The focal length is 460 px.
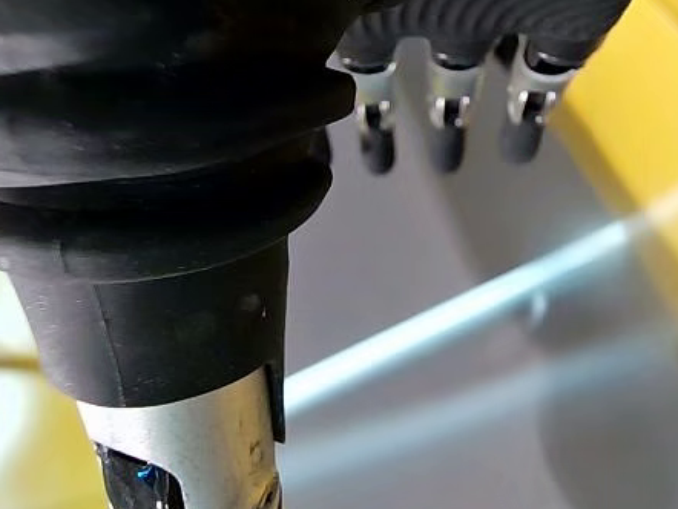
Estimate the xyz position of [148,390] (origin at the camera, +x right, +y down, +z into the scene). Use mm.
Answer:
(-33, 24, 86)

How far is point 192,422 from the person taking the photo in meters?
0.09

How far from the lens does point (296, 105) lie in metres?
0.06

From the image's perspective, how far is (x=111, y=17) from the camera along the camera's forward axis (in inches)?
1.89

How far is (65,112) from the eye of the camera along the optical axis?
5.4cm

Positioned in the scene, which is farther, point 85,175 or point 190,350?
point 190,350

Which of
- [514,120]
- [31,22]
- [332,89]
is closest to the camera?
[31,22]

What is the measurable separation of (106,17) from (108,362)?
0.179 ft

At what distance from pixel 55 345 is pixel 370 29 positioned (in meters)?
0.09

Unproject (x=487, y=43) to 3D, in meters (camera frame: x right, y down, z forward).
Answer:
(0.045, -0.064, 0.133)

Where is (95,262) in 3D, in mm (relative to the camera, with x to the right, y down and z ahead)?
(-32, 1, 65)

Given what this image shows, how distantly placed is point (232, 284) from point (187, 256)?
0.045ft

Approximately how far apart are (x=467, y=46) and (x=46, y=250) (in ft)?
0.38

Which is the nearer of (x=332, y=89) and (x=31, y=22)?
(x=31, y=22)

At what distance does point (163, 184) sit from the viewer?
67mm

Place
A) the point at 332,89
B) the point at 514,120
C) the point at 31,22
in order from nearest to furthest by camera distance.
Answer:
the point at 31,22, the point at 332,89, the point at 514,120

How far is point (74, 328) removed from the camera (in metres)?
0.08

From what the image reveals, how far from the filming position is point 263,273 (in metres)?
0.08

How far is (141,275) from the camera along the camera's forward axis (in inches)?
2.65

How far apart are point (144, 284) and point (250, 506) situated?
0.06 m

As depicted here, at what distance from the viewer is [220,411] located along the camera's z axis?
94 millimetres
